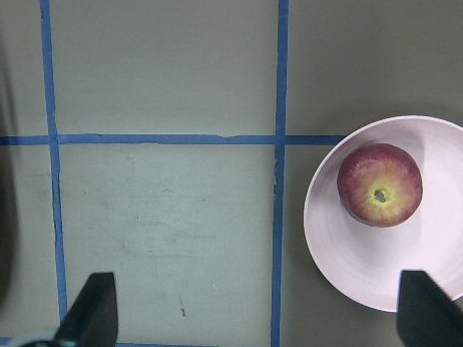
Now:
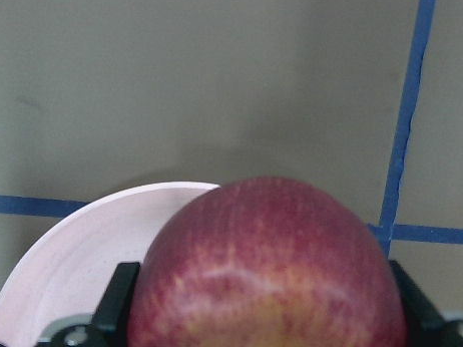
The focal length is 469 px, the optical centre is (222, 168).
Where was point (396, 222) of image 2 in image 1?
out of view
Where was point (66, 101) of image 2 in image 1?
[332, 81]
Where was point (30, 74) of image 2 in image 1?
[313, 69]
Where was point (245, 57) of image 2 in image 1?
[430, 44]
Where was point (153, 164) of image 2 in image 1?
[380, 111]
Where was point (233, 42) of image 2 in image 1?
[423, 36]
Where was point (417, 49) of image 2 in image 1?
out of view
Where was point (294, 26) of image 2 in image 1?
[459, 22]
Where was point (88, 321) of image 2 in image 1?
on the gripper
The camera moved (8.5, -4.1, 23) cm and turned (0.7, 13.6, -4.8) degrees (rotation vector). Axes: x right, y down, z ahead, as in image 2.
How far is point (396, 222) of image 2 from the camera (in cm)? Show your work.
In image 1: out of view, so can't triangulate
Depth ≈ 28.5 cm
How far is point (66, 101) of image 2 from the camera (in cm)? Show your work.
In image 1: (332, 81)
Lens distortion: small
Corrected for the turn = (332, 81) rotated by (-0.7, -13.6, 4.8) degrees = (225, 94)
Shift in x = 225 − 66 = 159 px
Pixels from centre = 225 − 222 = 3 px
Depth = (focal length × move right − pixels from centre × move ahead) ÷ shift = (469 × 8.5 − 3 × 23) ÷ 159 = (3986.5 − 69) ÷ 159 = 3917.5 ÷ 159 = 24.6 cm
